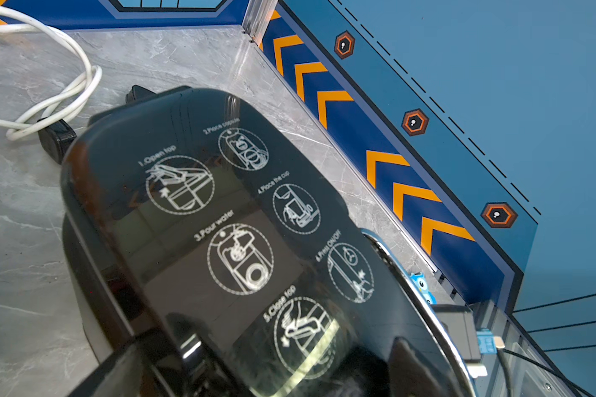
If the jaws kept going straight ahead, would they pass within 3 centimeters of the black coffee machine at (256,316)? -> Yes.
In this picture, how far from the camera is the black coffee machine at (256,316) (centimetres)? -> 8.8
